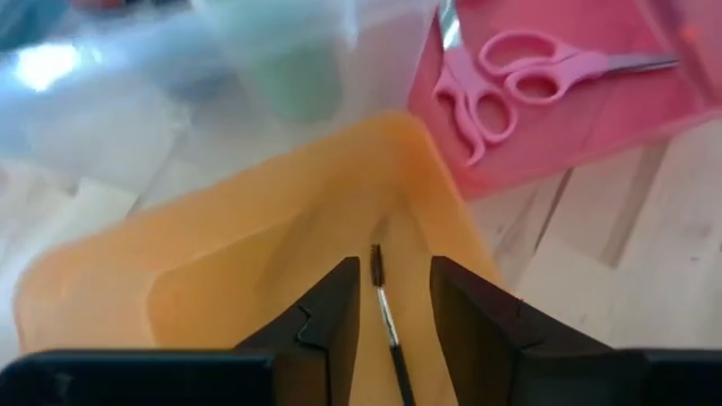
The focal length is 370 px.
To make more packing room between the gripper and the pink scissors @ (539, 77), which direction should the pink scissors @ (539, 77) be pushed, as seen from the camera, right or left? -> right
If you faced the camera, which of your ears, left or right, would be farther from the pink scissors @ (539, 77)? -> right
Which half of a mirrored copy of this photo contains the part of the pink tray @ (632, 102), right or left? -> left
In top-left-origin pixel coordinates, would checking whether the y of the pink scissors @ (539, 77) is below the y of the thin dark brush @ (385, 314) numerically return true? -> yes
